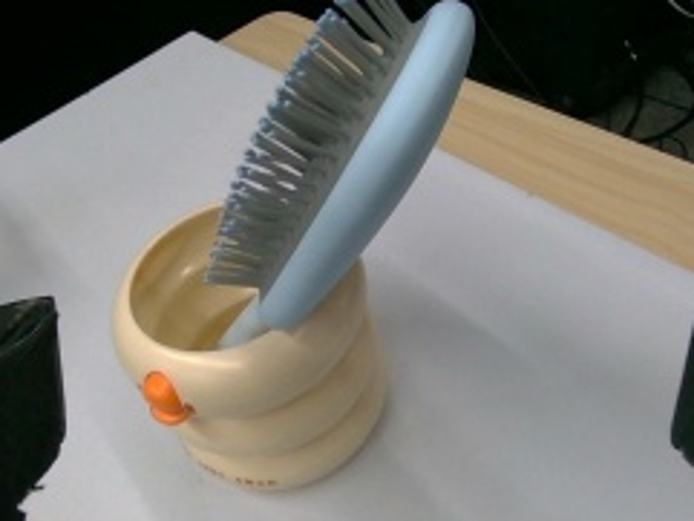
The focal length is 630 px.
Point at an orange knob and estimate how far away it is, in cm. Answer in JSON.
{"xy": [171, 413], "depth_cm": 22.4}
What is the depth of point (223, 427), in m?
0.23
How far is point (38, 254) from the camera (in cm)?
44.1
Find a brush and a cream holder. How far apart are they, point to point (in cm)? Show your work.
Brush: pixel (344, 133), depth ~ 15.4 cm
Cream holder: pixel (269, 404), depth ~ 22.4 cm
Offset in the image plane ~ 8.5 cm
Depth offset = 22.4 - 15.4 = 7.0 cm
Distance = sqrt(offset in the image plane**2 + depth offset**2) = sqrt(8.5**2 + 7.0**2) = 11.0 cm
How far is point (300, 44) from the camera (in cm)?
59.7
